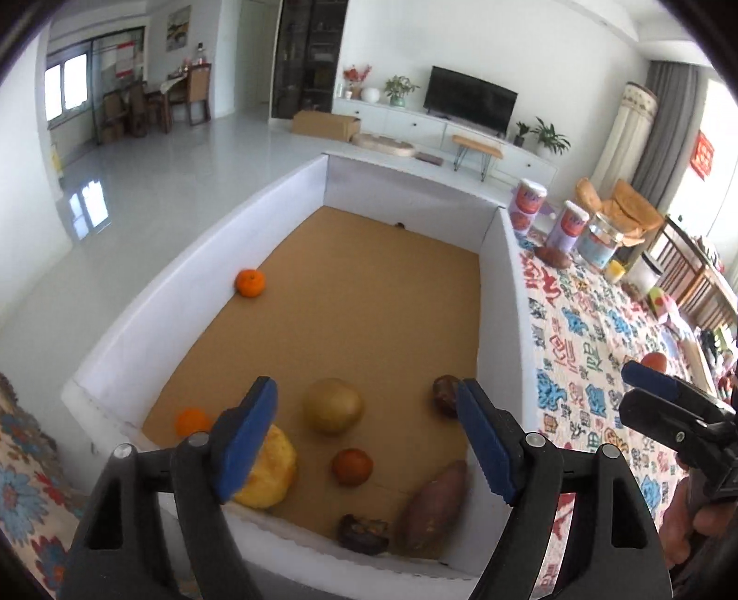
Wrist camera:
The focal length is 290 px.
Between pixel (141, 414) and pixel (353, 149), which is nearer the lens? Reply in plain English.
It's pixel (141, 414).
Which one is closer up, pixel (464, 313) or pixel (331, 461)? Reply in plain English.
Pixel (331, 461) is closest.
nearer the camera? pixel (342, 243) or pixel (349, 113)
Reply in plain English.
pixel (342, 243)
How far away from the viewer does pixel (245, 225) sit? Reply in plain English.
About 283 mm.
